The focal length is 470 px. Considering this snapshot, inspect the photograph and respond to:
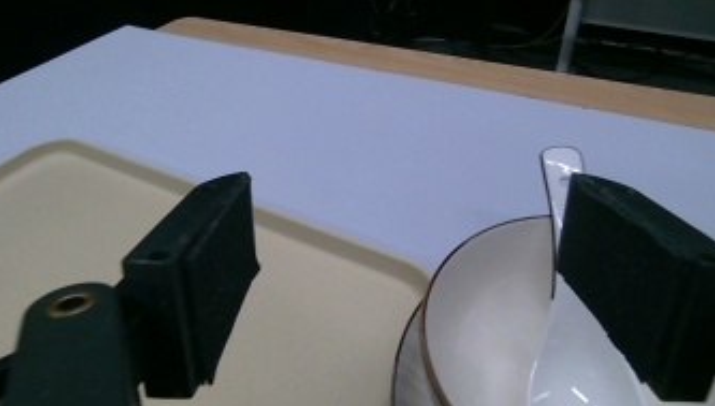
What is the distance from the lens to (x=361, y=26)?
59.46 inches

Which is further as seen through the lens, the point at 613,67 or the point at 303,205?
the point at 613,67

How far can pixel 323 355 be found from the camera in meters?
0.24

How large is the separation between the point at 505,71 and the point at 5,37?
80.5 centimetres

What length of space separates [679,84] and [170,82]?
1.51 meters

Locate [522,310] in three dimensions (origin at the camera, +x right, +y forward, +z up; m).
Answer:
(0.070, 0.198, -0.046)

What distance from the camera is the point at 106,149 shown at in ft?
1.25

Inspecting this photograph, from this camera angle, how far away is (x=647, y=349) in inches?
2.95

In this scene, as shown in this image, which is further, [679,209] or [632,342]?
[679,209]

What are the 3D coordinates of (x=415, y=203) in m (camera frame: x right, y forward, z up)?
(0.040, 0.320, 0.000)

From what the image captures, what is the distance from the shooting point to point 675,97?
1.375 feet

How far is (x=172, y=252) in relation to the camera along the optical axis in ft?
0.23

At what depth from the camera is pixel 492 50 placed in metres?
1.62

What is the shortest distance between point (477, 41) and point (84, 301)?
173.5cm

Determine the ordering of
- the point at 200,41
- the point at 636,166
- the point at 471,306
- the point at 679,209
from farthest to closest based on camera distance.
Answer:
the point at 200,41 > the point at 636,166 > the point at 679,209 > the point at 471,306

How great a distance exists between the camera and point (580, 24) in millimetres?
1455

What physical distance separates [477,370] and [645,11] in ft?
5.06
